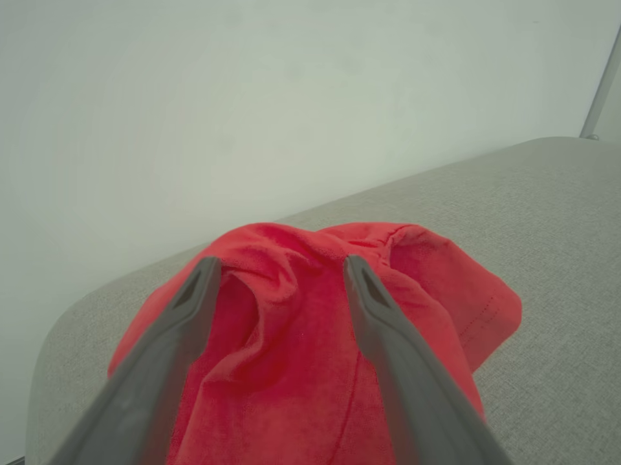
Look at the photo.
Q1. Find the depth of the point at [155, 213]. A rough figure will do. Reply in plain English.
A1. Close to 374 mm.

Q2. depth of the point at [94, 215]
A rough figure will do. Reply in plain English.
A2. About 339 mm from the camera.

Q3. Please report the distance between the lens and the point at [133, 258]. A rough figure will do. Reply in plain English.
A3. Close to 383 mm.

